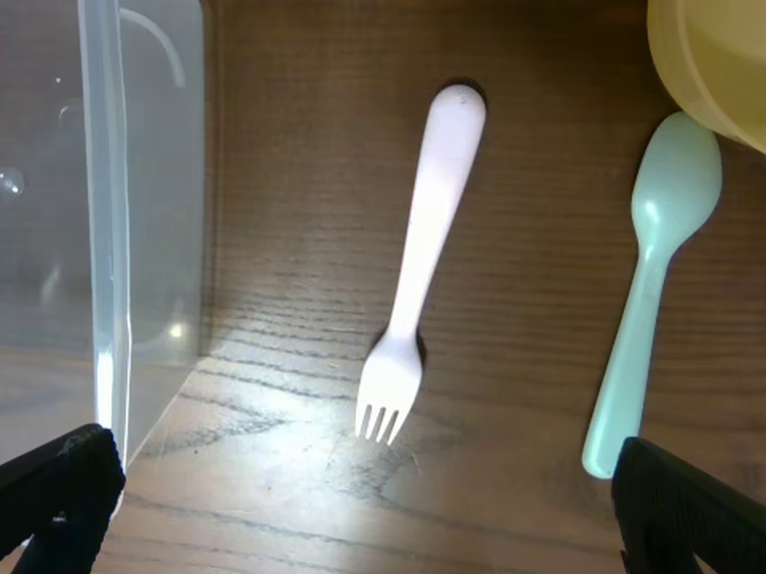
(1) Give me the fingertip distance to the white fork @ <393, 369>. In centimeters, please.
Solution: 13.0 cm.
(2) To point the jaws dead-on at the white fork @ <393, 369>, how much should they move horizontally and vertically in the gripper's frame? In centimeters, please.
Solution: Right by 1.4 cm, down by 5.5 cm.
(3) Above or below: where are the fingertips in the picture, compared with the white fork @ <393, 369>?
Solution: Below.
